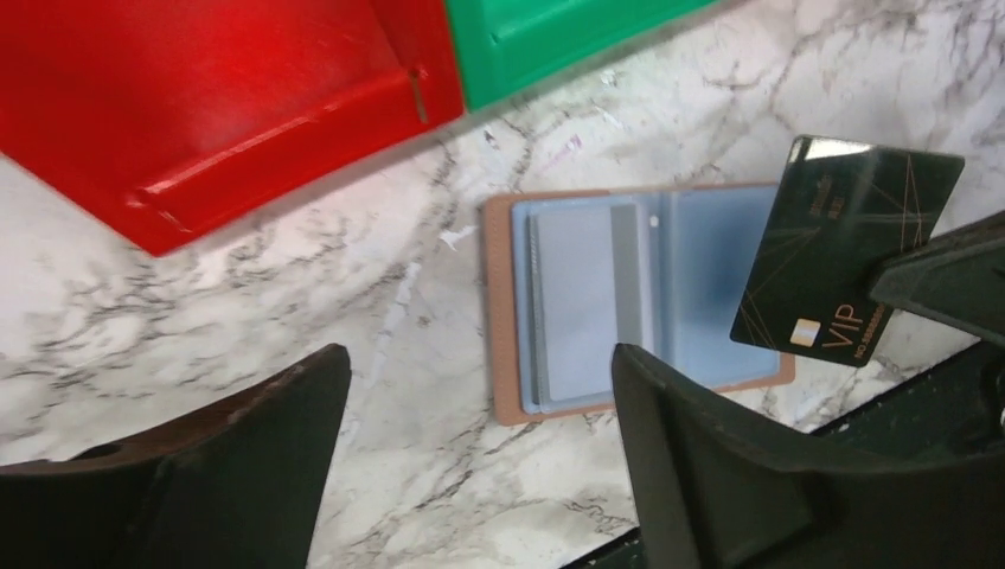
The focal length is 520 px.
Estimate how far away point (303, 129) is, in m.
0.17
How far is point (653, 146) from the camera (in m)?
0.24
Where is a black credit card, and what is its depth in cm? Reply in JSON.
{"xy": [847, 261], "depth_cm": 18.9}
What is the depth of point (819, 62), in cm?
25.1
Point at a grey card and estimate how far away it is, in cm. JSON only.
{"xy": [581, 302], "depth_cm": 23.2}
